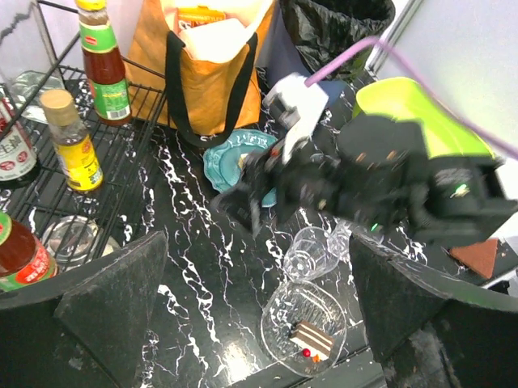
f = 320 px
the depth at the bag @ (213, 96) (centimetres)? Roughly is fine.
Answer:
approx. 60cm
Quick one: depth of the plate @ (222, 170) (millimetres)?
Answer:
approx. 670mm
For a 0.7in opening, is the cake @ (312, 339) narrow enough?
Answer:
no
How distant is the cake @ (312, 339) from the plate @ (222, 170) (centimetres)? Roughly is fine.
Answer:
approx. 37cm
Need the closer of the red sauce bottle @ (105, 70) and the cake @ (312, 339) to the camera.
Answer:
the red sauce bottle
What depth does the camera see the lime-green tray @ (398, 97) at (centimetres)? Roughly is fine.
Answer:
approx. 93cm
